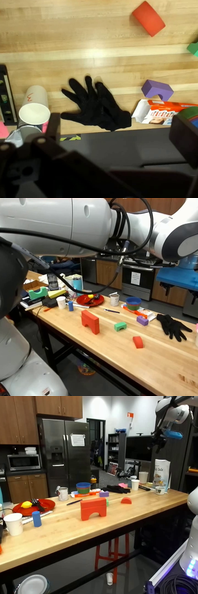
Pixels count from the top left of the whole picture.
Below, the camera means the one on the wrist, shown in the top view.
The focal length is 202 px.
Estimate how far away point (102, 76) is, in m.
0.57
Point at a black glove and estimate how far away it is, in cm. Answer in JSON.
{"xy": [93, 107], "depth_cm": 59.4}
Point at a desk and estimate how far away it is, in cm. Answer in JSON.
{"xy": [68, 60], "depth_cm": 52.7}
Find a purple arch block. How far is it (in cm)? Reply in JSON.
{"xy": [157, 88], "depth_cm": 56.9}
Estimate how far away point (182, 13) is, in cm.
47.3
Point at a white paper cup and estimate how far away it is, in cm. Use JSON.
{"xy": [37, 96], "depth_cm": 51.6}
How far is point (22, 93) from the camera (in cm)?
58.6
